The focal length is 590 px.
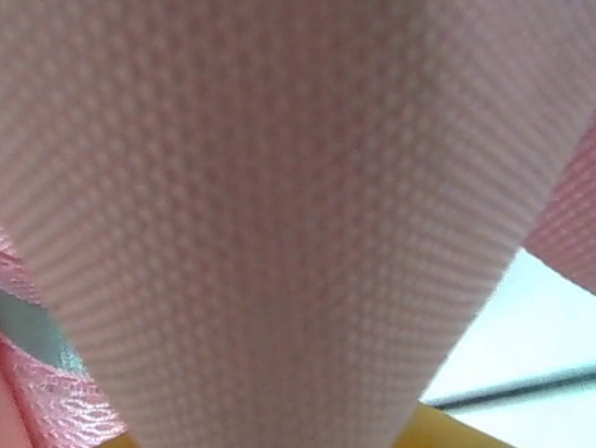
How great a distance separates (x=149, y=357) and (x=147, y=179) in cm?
1.8

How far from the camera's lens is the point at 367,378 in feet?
0.20

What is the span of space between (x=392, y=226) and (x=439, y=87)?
0.01 meters

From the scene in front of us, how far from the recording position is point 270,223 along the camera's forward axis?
0.05 metres

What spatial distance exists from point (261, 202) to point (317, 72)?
1.2 cm

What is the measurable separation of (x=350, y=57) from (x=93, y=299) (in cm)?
3.3

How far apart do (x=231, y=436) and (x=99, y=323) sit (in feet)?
0.06

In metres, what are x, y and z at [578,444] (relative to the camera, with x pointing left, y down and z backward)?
(-0.059, 0.046, -0.129)

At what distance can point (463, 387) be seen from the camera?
143 mm

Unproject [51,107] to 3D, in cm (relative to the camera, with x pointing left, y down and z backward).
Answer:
(2.1, -1.0, -5.0)

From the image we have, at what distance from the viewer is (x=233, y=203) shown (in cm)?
5.2

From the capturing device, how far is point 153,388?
5.9 cm

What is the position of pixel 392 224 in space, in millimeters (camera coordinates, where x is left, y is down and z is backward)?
(-9, 0, -56)

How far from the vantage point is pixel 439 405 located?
0.497 ft

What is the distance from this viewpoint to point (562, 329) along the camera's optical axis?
0.12 meters

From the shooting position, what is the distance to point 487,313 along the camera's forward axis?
0.13 meters

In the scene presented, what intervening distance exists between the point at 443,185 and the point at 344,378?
0.02 meters

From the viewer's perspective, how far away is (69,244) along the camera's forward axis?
55 millimetres
